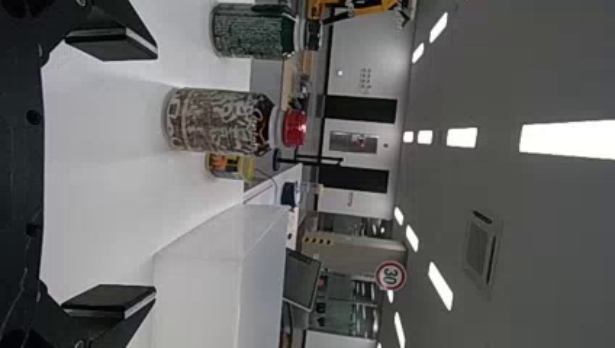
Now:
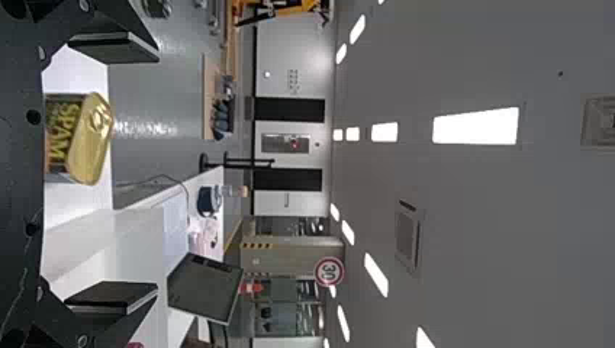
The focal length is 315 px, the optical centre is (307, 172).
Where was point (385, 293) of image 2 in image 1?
[449, 307]
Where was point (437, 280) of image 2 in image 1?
[512, 301]
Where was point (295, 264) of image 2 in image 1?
[354, 264]
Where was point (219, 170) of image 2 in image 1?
[299, 167]
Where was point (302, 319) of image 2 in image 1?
[355, 320]
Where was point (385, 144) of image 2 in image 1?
[461, 149]
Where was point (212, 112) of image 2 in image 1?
[287, 109]
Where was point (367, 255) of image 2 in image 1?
[432, 265]
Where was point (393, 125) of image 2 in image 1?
[473, 130]
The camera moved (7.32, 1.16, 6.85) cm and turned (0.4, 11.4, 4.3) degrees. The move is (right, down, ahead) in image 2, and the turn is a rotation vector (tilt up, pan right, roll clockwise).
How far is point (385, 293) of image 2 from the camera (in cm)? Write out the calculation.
Same point in image 1: (449, 307)
Lens distortion: small
Corrected for the turn = (449, 307) rotated by (-0.4, -11.4, -4.3) degrees = (388, 292)
Shift in x = 388 − 385 = 3 px, too small to triangulate
Estimated depth ≈ 486.7 cm
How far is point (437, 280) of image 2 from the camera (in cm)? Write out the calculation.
Same point in image 1: (512, 301)
Lens distortion: small
Corrected for the turn = (512, 301) rotated by (-0.4, -11.4, -4.3) degrees = (440, 278)
Shift in x = 440 − 437 = 3 px, too small to triangulate
Estimated depth ≈ 328.5 cm
